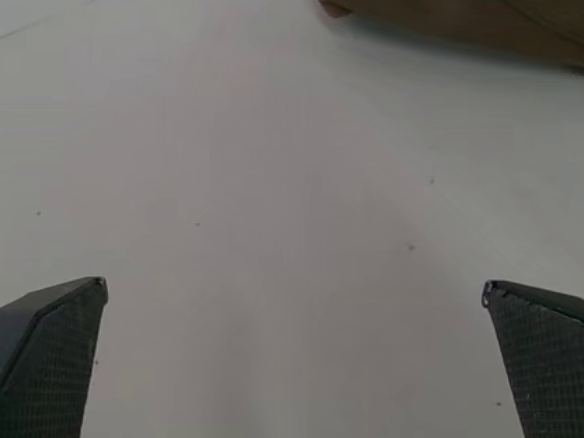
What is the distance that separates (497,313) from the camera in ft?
0.330

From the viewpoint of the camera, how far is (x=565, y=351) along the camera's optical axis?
0.265ft

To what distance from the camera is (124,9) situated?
0.978 feet

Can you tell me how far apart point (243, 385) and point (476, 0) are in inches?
7.20

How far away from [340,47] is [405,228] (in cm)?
10.2

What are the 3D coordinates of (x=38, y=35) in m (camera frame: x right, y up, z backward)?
(-0.140, 0.102, -0.300)

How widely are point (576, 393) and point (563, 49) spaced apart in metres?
0.194

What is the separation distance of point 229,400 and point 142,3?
0.748 feet

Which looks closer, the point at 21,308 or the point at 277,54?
the point at 21,308

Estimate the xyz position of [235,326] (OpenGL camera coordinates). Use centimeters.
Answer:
(-1.8, -3.5, -17.5)

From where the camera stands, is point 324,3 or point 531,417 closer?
point 531,417

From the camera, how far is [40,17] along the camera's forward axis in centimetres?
30.8

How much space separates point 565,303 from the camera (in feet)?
0.280

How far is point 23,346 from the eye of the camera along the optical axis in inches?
2.56

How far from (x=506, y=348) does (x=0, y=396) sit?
80mm

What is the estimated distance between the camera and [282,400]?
156mm

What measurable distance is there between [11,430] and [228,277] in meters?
0.130

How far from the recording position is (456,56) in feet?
0.785

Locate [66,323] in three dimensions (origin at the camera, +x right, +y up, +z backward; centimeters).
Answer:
(-3.4, -1.6, -7.9)

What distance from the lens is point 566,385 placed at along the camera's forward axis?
0.080 m
